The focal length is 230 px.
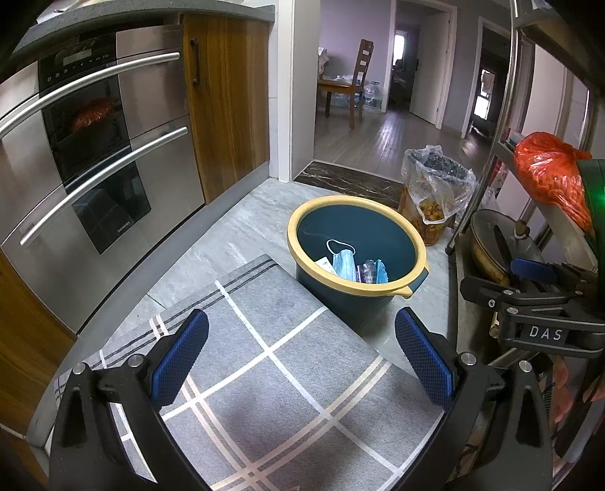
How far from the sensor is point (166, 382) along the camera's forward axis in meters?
0.065

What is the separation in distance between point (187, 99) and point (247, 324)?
595 millimetres

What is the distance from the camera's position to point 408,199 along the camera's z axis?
71.4cm

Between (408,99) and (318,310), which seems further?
(408,99)

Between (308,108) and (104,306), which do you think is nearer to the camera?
(104,306)

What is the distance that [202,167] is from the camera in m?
0.662

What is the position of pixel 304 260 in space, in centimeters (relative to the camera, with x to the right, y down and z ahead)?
(0.7, 1.9, 34.6)

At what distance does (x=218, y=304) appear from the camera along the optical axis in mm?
334

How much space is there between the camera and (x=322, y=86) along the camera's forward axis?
5.576ft

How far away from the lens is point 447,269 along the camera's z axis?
0.700 m

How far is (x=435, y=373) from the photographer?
0.067m

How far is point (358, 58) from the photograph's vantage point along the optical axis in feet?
4.568

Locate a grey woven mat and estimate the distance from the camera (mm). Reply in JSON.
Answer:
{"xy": [272, 363], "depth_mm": 277}

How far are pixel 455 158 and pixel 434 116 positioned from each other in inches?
61.89

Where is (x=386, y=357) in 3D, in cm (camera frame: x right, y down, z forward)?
(21.3, 26.9, 49.9)

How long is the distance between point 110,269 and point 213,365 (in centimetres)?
42.3

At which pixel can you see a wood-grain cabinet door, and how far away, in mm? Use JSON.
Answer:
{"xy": [227, 106], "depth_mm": 645}

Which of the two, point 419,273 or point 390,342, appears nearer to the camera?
point 419,273

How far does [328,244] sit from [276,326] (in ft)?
0.883
